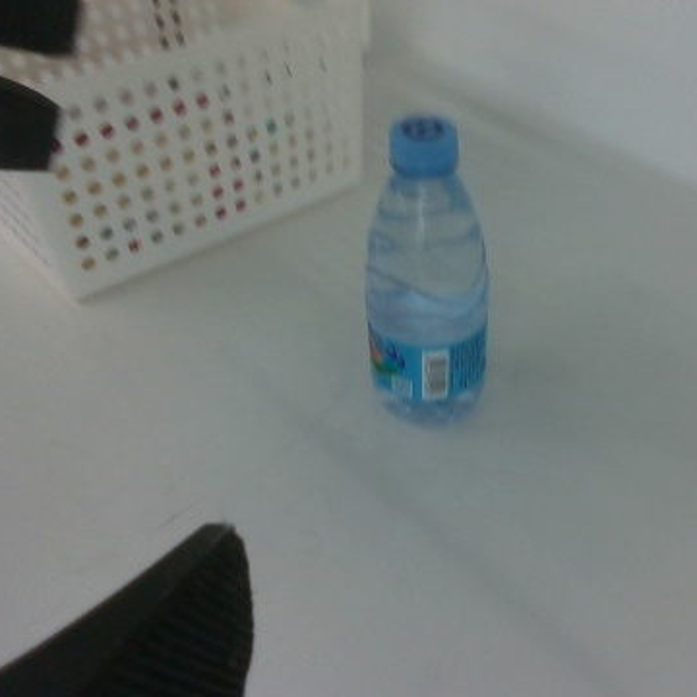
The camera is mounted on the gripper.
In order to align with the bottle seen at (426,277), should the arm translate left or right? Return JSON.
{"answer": "left"}
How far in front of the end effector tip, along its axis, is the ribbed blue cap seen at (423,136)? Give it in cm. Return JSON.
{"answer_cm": 30.0}
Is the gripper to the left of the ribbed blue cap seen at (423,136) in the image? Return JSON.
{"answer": false}
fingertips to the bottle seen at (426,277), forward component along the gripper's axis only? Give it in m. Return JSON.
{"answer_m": 0.307}
